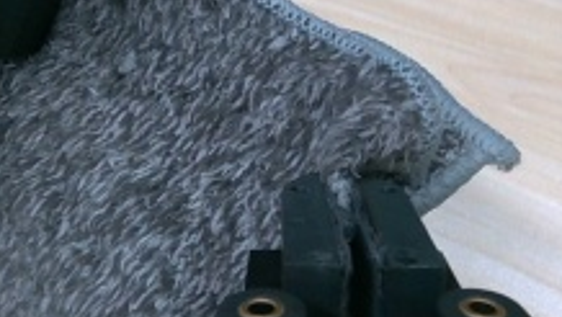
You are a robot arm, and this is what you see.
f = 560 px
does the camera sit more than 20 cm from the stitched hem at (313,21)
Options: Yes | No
No
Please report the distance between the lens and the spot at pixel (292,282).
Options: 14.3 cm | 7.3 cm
7.3 cm
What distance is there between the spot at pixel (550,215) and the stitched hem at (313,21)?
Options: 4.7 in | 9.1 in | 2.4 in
4.7 in
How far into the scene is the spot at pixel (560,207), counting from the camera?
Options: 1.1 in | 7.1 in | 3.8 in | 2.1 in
7.1 in
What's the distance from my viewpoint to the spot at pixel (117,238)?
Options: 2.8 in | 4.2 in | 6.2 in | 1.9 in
4.2 in
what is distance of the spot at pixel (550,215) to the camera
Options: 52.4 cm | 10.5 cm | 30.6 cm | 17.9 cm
17.9 cm
